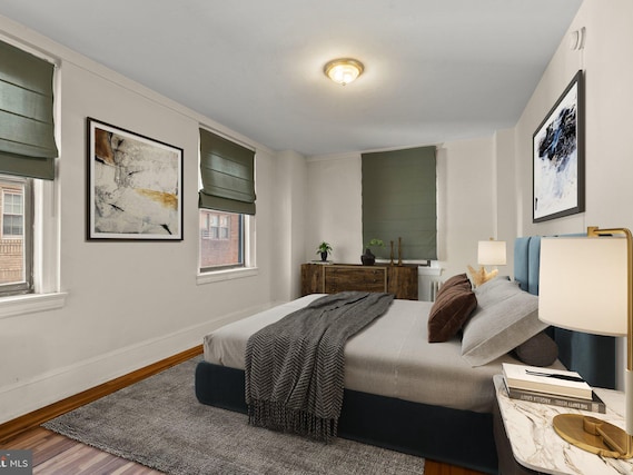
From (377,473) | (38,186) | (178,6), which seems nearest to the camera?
(377,473)

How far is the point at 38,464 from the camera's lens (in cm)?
172

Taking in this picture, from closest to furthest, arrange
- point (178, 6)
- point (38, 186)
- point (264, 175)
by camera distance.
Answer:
point (178, 6), point (38, 186), point (264, 175)

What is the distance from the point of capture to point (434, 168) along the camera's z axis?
482cm

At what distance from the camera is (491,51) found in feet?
8.20

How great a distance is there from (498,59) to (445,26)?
0.68 meters

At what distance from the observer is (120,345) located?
2.88 m

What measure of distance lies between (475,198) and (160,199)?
394cm

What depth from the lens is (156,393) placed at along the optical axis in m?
2.51

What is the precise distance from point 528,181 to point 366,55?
2.09 meters

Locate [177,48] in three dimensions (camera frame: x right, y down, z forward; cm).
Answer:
(-100, -136, 245)

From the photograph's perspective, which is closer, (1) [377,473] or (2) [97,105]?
(1) [377,473]

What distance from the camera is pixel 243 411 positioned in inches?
86.5

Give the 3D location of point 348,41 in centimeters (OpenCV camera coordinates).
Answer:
(22, -135, 238)

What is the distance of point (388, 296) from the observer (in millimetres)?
3304

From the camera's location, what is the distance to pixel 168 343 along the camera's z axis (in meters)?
3.35

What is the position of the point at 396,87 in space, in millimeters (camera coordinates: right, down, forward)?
(715, -1345, 3082)

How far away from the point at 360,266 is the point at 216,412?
295cm

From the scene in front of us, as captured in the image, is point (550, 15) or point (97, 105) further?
point (97, 105)

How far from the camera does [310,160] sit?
5.62 metres

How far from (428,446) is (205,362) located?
145cm

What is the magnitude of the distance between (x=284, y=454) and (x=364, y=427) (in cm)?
45

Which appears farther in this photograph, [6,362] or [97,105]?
[97,105]
